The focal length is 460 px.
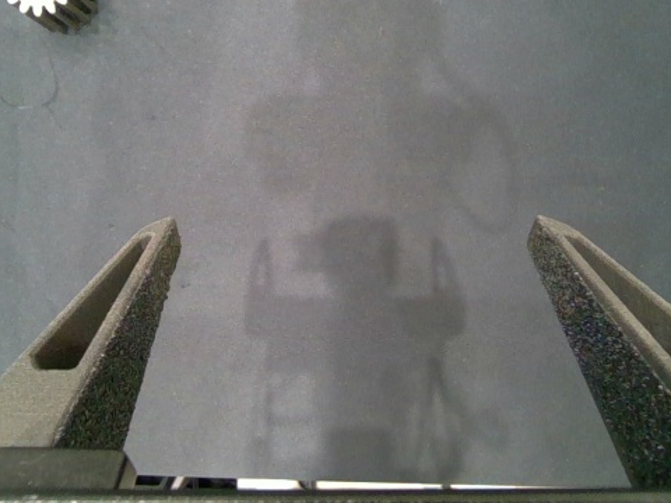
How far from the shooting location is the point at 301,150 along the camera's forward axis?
0.882ft

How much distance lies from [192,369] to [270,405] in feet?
0.18

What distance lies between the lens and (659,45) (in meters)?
0.27

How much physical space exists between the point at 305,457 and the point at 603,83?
285 millimetres

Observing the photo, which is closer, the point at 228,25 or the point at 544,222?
the point at 544,222

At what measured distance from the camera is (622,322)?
0.09 m

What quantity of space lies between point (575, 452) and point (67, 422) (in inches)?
11.84

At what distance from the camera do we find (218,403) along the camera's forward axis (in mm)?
279

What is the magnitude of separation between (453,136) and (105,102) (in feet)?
0.69

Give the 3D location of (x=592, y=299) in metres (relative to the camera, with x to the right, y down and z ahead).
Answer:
(0.053, 0.010, 0.097)

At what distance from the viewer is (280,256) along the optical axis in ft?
0.90

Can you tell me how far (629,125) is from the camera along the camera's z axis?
0.27 m

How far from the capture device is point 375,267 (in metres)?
0.27

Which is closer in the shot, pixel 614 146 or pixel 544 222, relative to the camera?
pixel 544 222

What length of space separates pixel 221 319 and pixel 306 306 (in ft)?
0.17

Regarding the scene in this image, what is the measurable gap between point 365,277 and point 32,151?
0.22m

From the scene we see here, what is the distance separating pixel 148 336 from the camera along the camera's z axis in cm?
10.2

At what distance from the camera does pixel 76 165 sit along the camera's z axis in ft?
0.88

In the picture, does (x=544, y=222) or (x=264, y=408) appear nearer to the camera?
(x=544, y=222)

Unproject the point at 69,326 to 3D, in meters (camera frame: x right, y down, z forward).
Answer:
(-0.051, 0.014, 0.084)

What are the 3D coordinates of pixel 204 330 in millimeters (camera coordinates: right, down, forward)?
(-81, 49, 276)
